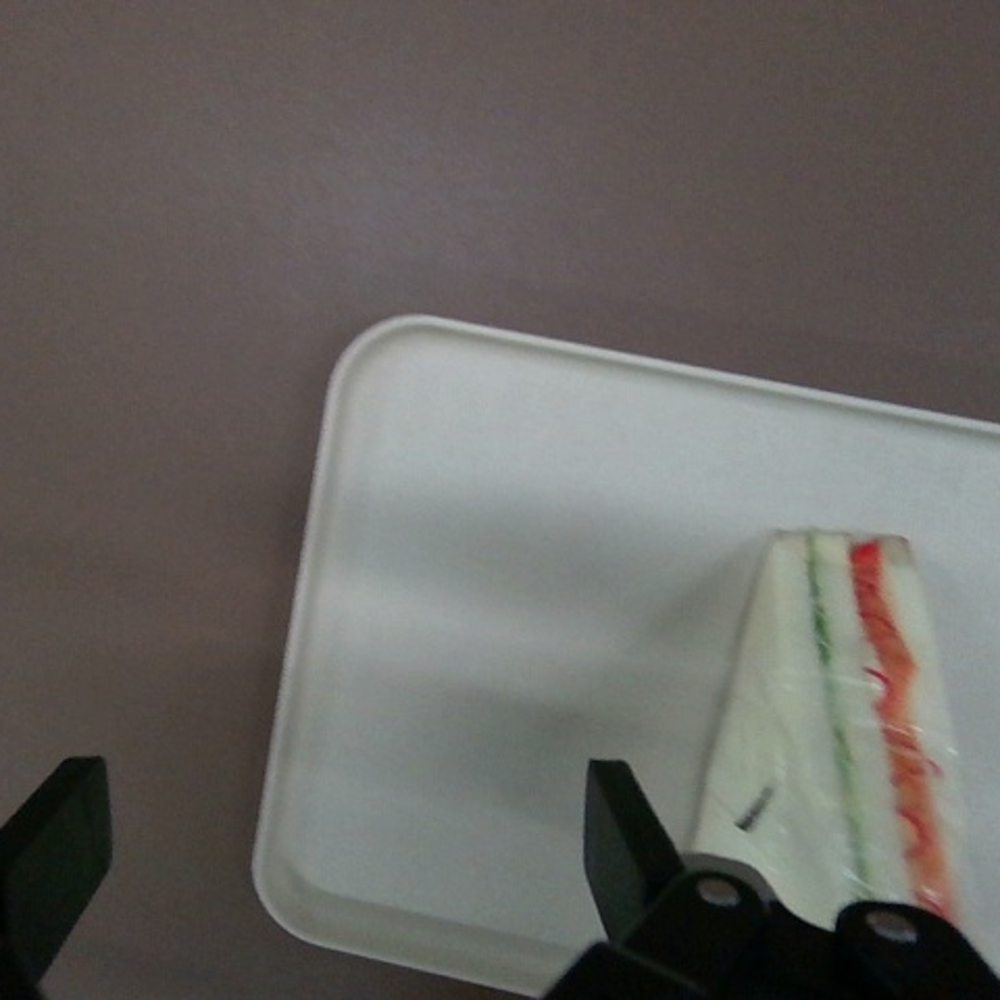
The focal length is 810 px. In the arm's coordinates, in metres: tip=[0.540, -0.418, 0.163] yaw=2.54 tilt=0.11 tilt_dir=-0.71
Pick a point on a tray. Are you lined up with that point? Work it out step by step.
Tray: at (492, 605)
Where the gripper would land: (427, 581)
Gap right in the picture ≈ 0.026 m
Gap up in the picture ≈ -0.010 m
Picture right, in the arm's axes = (cos(yaw), sin(yaw)) = (cos(2.54), sin(2.54)) = (-0.824, 0.566)
Picture up, in the arm's axes = (-sin(yaw), cos(yaw)) = (-0.566, -0.824)
Move = gap right × picture right + gap up × picture up = 0.026 × (-0.824, 0.566) + (-0.010) × (-0.566, -0.824) = (-0.016, 0.023) m
Goal = tip + move = (0.540, -0.418) + (-0.016, 0.023) = (0.524, -0.395) m
Length of the move = √((-0.016)² + 0.023²) = 0.028 m
Lined up (within 0.02 m)? 0.028 ≥ 0.02, so no
